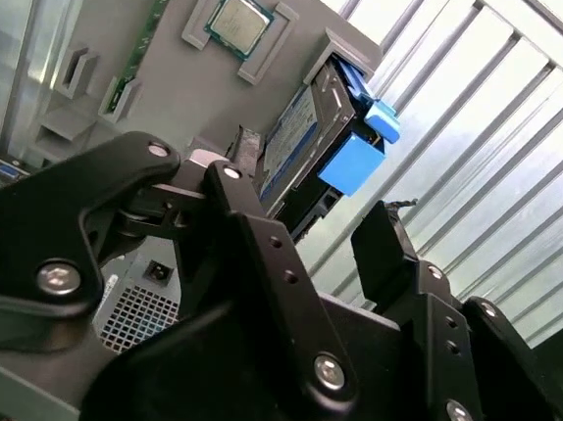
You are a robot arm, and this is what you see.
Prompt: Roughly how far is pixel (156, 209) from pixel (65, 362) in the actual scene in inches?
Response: It comes to 1.8 inches.

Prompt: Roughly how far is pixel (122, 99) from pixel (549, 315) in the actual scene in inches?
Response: It comes to 19.6 inches.

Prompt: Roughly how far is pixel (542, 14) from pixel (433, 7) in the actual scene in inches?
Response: It comes to 3.2 inches.

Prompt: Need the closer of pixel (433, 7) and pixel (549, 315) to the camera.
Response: Pretty sure it's pixel (433, 7).

